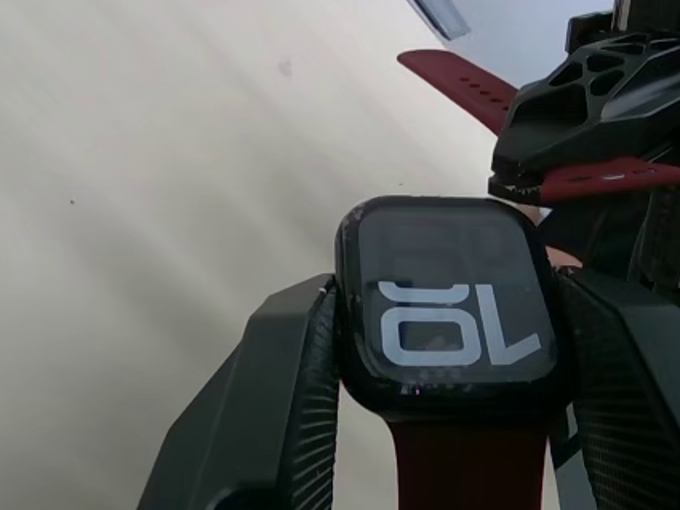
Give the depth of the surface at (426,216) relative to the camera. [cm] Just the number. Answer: 10.4
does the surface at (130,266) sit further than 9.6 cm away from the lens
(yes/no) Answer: Yes
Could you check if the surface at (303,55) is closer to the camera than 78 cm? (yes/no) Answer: Yes
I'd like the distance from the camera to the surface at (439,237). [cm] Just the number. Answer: 10.1
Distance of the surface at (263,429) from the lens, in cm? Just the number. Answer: 6.4
